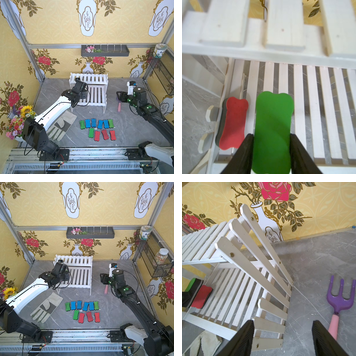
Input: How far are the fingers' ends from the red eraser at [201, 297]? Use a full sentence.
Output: The separation between the fingertips and the red eraser at [201, 297] measures 35.4 cm.
